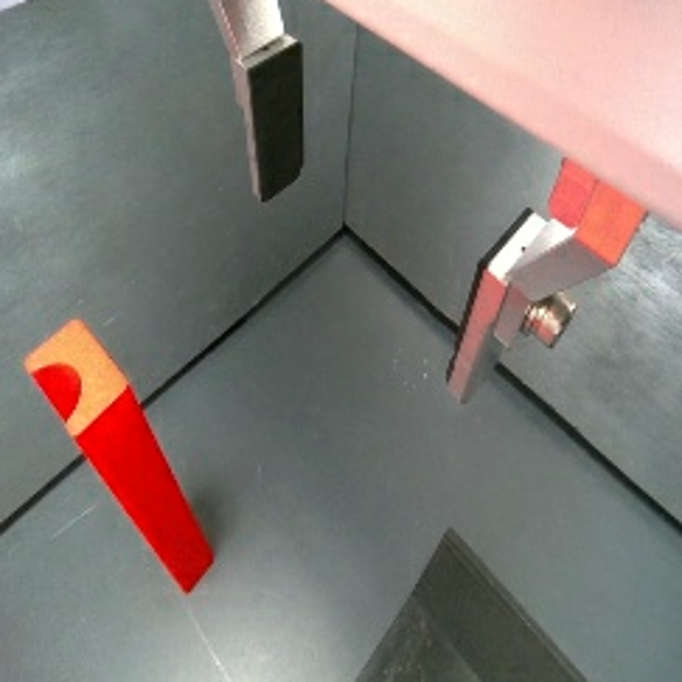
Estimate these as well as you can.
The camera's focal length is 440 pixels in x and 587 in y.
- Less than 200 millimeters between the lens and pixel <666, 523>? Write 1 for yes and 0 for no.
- 0
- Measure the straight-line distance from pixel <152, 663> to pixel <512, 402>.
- 277 millimeters
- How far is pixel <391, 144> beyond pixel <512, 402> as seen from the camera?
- 58 millimeters
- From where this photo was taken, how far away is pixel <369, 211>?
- 405 millimeters
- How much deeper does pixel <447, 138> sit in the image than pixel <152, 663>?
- 119 millimeters
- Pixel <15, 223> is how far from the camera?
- 281 millimeters
